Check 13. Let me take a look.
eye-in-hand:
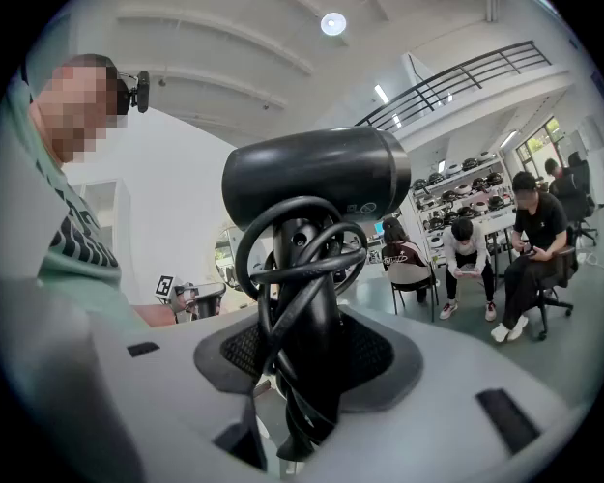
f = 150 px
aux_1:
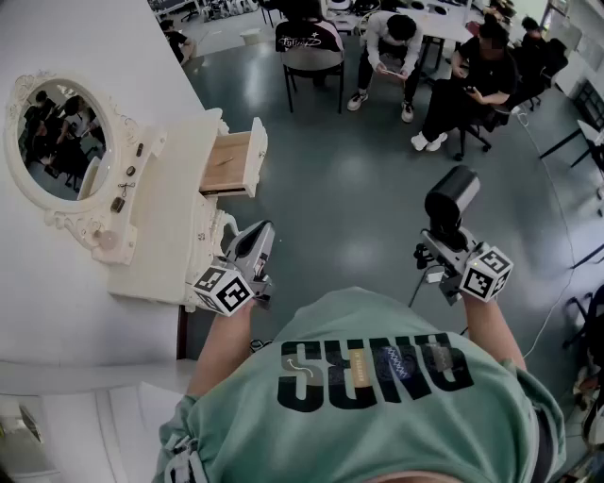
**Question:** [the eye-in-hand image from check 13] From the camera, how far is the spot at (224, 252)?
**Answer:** Roughly 1145 mm from the viewpoint.

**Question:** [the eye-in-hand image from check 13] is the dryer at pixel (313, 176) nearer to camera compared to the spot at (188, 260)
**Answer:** yes

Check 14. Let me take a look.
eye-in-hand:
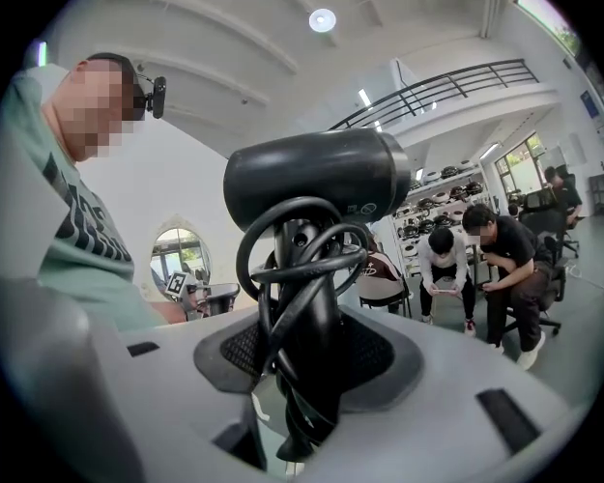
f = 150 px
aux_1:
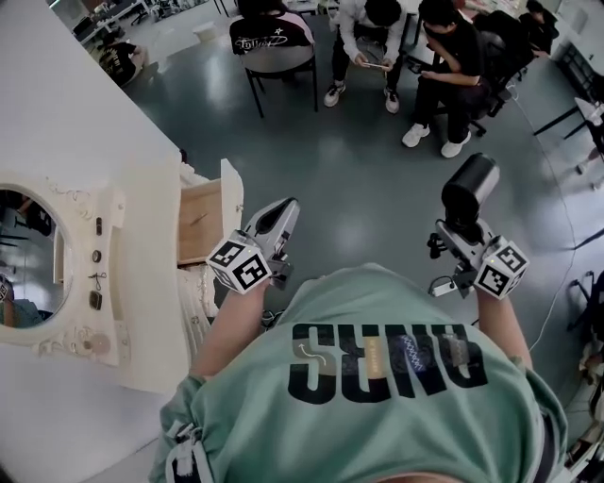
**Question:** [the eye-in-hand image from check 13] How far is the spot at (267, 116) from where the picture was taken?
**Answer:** 3959 mm or so.

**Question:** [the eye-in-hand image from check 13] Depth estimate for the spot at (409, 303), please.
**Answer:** I'd say 1691 mm.

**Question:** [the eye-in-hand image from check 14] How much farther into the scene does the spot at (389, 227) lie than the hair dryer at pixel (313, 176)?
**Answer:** Around 2406 mm deeper.

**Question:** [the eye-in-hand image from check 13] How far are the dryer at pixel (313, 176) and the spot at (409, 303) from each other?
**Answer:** 2375 mm

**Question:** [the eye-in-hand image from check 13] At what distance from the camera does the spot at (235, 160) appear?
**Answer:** Depth: 97 mm.

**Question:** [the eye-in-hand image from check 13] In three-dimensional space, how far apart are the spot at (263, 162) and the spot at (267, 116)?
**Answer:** Around 5817 mm, point to point.

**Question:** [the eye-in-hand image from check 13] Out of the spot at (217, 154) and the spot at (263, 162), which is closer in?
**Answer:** The spot at (263, 162).

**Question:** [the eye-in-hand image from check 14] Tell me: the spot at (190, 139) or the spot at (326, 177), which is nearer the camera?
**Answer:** The spot at (326, 177), I think.

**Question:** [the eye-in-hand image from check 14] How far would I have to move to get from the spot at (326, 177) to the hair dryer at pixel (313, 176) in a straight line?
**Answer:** ~9 mm

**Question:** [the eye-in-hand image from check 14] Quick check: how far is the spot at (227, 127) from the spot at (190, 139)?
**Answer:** Somewhere around 4486 mm.

